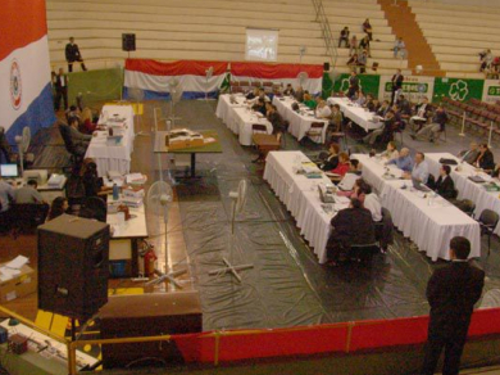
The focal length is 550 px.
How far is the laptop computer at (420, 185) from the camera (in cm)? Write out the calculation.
Edge pixels: (412, 182), (430, 190)
Physical size ≈ 35.2 cm
Size in the image = √((430 - 412)² + (190 - 182)²) = 20 px
Depth = focal length × physical size / size in the image = 550 × 35.2 / 20 = 968.0 cm
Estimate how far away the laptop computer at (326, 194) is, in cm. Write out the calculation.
Edge pixels: (326, 185), (326, 203)
Physical size ≈ 29.4 cm
Size in the image = 203 - 185 = 18 px
Depth = focal length × physical size / size in the image = 550 × 29.4 / 18 = 898.3 cm
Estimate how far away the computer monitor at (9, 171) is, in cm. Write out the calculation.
Edge pixels: (0, 170), (18, 170)
Physical size ≈ 32.6 cm
Size in the image = 18 - 0 = 18 px
Depth = focal length × physical size / size in the image = 550 × 32.6 / 18 = 996.1 cm
